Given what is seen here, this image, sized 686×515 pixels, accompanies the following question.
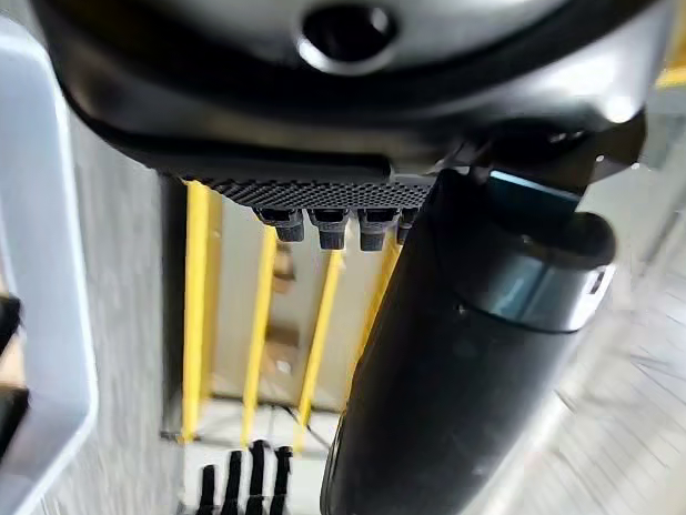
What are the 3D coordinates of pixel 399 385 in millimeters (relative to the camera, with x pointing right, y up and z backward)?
(12, -27, -68)

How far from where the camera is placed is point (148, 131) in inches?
2.19

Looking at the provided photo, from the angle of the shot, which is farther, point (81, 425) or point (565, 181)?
point (81, 425)

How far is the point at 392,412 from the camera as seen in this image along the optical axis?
2.79 inches

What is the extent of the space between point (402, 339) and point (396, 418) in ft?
0.062

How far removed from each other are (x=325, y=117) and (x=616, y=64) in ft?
0.120

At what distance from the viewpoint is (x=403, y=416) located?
7.0cm

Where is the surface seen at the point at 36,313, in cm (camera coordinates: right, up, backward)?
(-43.1, -7.9, -49.0)

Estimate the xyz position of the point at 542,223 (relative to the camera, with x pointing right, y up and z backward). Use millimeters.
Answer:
(32, 5, -52)

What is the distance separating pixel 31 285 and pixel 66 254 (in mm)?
62

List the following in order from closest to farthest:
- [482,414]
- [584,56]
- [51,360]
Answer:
[584,56]
[482,414]
[51,360]

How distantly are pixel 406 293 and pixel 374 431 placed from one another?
0.035 m

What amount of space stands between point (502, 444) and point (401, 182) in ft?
0.191

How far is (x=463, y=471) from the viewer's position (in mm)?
71

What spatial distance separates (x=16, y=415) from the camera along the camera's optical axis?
1.514 feet

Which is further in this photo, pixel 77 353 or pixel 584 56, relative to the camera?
pixel 77 353

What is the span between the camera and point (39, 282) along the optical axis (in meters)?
0.477

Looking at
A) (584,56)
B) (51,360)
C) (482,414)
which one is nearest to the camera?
(584,56)

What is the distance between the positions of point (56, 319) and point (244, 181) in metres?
0.595

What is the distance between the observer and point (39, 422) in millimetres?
521

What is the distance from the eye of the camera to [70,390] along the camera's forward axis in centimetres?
54.7

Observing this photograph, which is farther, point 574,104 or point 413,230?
point 413,230

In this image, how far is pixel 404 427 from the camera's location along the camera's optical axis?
7.0 cm
